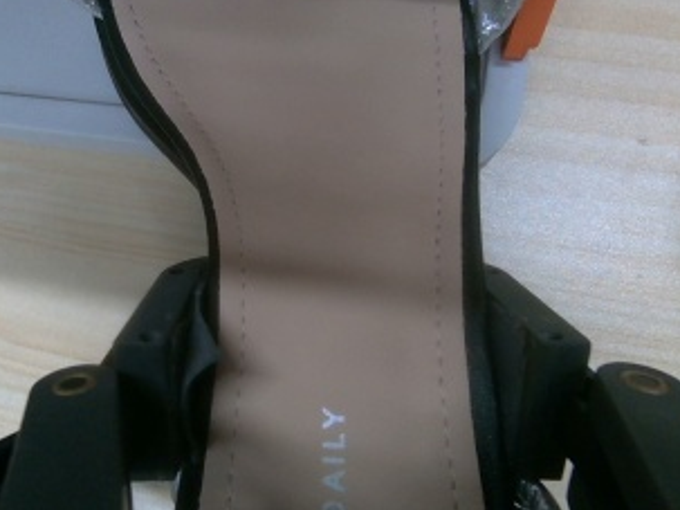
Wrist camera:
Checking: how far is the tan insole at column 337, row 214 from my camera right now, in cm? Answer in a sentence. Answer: The z-distance from the camera to the tan insole at column 337, row 214 is 8.2 cm.
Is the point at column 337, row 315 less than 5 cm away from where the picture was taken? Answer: no
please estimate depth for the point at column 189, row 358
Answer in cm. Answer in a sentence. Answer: From the lens, the point at column 189, row 358 is about 7.6 cm away.
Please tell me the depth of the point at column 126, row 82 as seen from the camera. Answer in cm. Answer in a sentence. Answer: The point at column 126, row 82 has a depth from the camera of 8.2 cm.
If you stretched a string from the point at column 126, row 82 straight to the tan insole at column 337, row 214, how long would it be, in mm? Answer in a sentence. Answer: The distance separating the point at column 126, row 82 and the tan insole at column 337, row 214 is roughly 44 mm.
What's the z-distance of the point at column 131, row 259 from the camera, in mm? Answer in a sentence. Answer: The point at column 131, row 259 has a depth from the camera of 127 mm.
